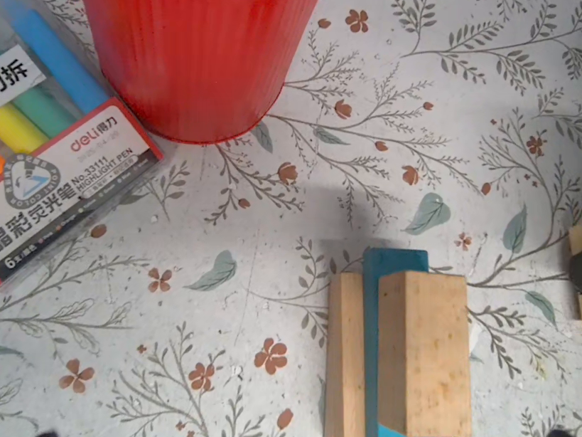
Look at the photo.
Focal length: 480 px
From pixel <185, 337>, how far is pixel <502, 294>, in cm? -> 18.7 cm
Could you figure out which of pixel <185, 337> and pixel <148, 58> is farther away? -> pixel <185, 337>
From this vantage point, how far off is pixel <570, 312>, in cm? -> 30.0 cm
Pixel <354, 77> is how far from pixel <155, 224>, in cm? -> 14.7 cm
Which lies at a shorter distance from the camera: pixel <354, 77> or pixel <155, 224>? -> pixel <155, 224>
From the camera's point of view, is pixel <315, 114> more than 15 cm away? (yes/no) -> yes
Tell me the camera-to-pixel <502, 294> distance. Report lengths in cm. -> 29.1 cm
